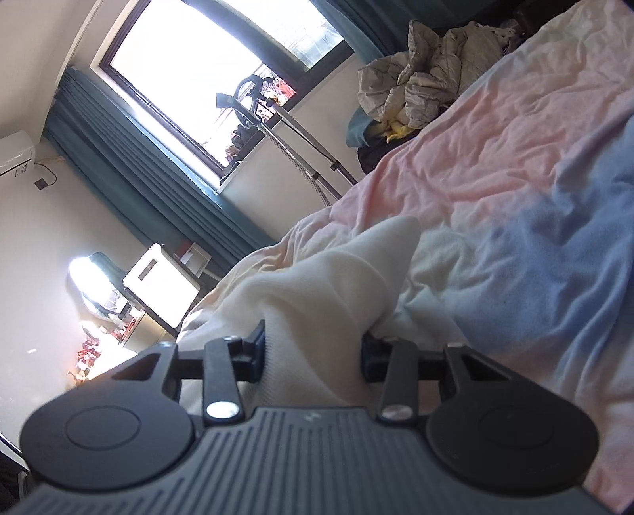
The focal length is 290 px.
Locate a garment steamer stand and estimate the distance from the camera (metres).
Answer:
(308, 136), 1.204 metres

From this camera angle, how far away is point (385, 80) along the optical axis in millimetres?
1065

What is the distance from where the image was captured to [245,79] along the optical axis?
3.405 ft

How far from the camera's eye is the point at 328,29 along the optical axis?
4.333ft

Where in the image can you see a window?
(206, 67)

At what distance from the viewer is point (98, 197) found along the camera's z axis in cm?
173.7

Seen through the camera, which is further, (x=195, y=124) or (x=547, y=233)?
(x=195, y=124)

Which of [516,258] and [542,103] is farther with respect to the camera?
[542,103]

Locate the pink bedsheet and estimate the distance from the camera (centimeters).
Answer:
(495, 159), 27.0 centimeters

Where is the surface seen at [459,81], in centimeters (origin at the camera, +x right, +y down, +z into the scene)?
(53.2, -61.8, 82.5)

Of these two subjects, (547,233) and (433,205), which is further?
(433,205)

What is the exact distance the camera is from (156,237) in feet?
6.14

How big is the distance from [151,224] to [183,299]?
78.5 cm

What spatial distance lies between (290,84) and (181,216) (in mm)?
1063

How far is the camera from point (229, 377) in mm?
71

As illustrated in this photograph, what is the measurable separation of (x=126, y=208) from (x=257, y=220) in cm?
95.6

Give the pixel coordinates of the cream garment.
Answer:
(329, 285)

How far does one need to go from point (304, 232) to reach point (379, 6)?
4.598 feet

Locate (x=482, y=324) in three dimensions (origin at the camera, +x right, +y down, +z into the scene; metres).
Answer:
(0.113, 0.046, 0.167)

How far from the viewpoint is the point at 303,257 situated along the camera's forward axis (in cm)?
40.5

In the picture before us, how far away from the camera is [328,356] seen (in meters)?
0.11
